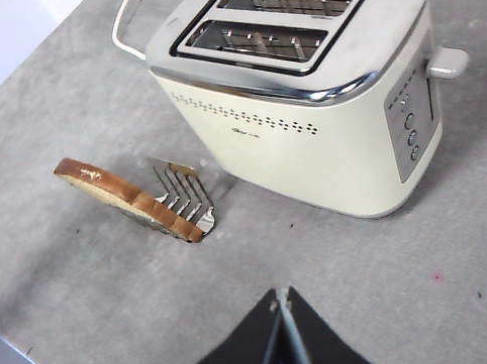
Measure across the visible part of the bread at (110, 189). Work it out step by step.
Real span ≈ 16.4 cm
Edge pixels: (58, 163), (202, 235)
Span in pixels = sqrt((202 - 58)^2 + (235 - 163)^2) = 161 px
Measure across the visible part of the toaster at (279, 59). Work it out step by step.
Real span ≈ 27.7 cm
Edge pixels: (167, 20), (440, 116)
Span in pixels = sqrt((440 - 167)^2 + (116 - 20)^2) = 289 px
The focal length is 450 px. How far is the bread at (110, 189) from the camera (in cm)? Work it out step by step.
Depth = focal length * real span / span in pixels = 450 * 16.4 / 161 = 45.8 cm
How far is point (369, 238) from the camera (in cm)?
45.0
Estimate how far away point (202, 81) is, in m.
0.384
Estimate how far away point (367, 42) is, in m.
0.329
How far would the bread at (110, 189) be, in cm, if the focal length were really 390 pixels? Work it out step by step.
Depth = focal length * real span / span in pixels = 390 * 16.4 / 161 = 39.7 cm
